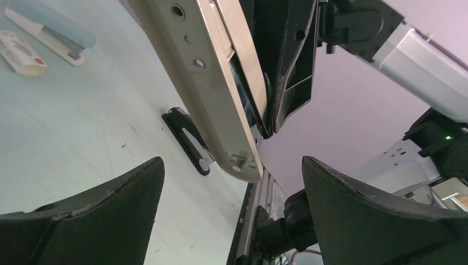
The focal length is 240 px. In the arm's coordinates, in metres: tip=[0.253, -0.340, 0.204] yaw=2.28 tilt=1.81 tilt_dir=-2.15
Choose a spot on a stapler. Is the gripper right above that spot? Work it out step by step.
Stapler: pixel (60, 34)
Going straight down, the gripper lands at: (232, 161)
Offset right in the picture ≈ -0.203 m
Offset up in the picture ≈ 0.248 m
Picture right, in the arm's axes = (cos(yaw), sin(yaw)) = (cos(2.28), sin(2.28)) = (-0.651, 0.759)
Picture up, in the arm's axes = (-sin(yaw), cos(yaw)) = (-0.759, -0.651)
Move = offset right × picture right + offset up × picture up = -0.203 × (-0.651, 0.759) + 0.248 × (-0.759, -0.651) = (-0.056, -0.316) m
New position = tip + move = (0.253, -0.340) + (-0.056, -0.316) = (0.197, -0.656) m
Distance to move = √((-0.056)² + (-0.316)²) = 0.321 m
Lined up (within 0.02 m)? 0.321 ≥ 0.02, so no
